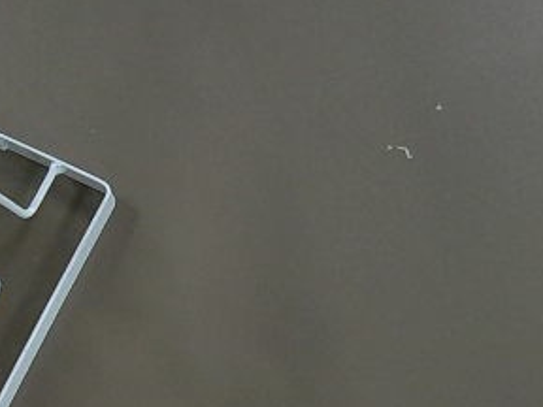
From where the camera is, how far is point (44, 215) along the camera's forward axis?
376mm

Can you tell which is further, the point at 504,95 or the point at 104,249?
the point at 504,95

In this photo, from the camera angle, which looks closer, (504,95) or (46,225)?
(46,225)

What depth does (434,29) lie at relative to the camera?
0.41m

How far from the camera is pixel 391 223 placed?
14.99 inches

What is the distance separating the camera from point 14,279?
1.204 feet

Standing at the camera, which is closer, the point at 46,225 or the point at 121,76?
the point at 46,225

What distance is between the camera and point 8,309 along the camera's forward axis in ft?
1.19

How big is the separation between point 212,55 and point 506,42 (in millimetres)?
133

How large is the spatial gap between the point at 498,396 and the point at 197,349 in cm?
12.7

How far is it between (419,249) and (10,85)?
7.65 inches

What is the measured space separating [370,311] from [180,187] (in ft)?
0.32

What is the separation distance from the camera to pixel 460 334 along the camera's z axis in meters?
0.37

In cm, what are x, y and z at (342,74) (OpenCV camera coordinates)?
(3.2, -5.7, 40.2)

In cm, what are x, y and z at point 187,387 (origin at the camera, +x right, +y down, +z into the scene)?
(-3.5, 7.6, 35.6)

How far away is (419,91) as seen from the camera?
40.0cm

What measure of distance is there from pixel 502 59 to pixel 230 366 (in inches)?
7.27

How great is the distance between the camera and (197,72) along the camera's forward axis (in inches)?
15.76

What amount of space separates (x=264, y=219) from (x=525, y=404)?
0.13 metres

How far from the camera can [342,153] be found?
0.39m

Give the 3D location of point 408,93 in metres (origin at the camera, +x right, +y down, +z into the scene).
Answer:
(0.061, -0.049, 0.400)
